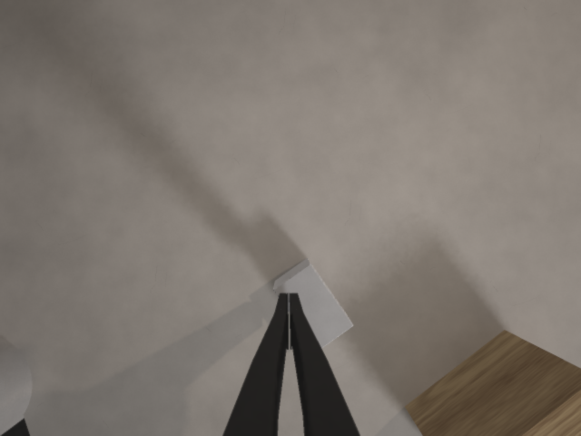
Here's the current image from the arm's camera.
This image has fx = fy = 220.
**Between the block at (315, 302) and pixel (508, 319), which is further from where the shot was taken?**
That's pixel (508, 319).

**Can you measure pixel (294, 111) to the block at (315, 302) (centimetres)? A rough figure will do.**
Around 16 cm, point to point.

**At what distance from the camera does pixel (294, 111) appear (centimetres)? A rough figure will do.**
Around 19 cm.

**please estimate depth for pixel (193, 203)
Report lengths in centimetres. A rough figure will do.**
Its depth is about 19 cm.

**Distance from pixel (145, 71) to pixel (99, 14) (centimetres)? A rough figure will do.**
I get 6 cm.

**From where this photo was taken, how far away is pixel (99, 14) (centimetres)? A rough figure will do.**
Roughly 19 cm from the viewpoint.

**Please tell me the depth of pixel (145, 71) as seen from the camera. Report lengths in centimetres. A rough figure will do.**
Around 19 cm.

